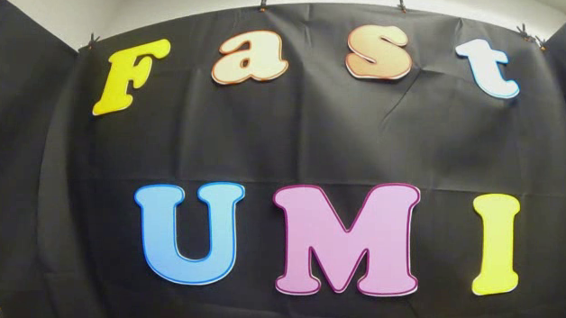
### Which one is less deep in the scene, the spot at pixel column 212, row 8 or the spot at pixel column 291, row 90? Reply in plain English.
The spot at pixel column 291, row 90, it seems.

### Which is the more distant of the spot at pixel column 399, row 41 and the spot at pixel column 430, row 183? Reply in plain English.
The spot at pixel column 399, row 41, by depth.

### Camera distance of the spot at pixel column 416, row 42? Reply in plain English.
Around 87.9 centimetres.

